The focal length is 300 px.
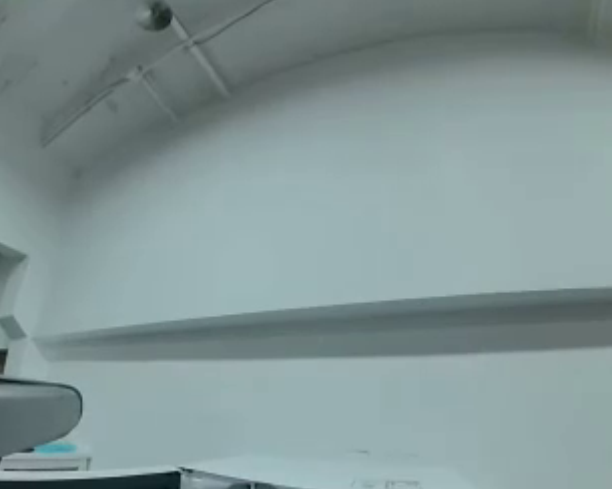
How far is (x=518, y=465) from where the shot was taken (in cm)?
64.7

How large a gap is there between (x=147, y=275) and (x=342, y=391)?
40.00 inches

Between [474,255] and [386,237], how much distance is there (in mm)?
279

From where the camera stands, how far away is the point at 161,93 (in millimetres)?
1777

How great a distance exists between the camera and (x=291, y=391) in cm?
95.9

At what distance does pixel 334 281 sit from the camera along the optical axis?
1.00 m

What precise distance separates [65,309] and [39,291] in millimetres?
460

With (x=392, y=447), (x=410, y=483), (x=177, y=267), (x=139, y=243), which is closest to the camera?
(x=410, y=483)

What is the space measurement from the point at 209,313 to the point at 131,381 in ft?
2.00

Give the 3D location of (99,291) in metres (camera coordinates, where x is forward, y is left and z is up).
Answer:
(1.384, 1.096, -0.197)

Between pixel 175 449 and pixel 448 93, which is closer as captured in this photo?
pixel 175 449

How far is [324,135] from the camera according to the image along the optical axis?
1.37m

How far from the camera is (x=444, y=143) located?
3.786 ft

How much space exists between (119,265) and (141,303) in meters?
0.34

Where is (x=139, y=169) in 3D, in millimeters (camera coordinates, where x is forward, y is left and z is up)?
(1799, 1022, 526)

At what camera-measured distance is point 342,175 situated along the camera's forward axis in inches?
47.97

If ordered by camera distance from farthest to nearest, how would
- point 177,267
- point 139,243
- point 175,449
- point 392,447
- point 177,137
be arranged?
point 177,137 > point 139,243 > point 177,267 > point 175,449 > point 392,447

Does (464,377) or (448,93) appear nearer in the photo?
(464,377)

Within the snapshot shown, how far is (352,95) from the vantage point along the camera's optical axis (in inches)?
57.34

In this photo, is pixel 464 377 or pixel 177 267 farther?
pixel 177 267

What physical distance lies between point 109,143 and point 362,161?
1915 mm

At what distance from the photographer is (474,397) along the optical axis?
79.1cm

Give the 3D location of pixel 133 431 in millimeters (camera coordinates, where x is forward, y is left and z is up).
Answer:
(1042, 780, -818)
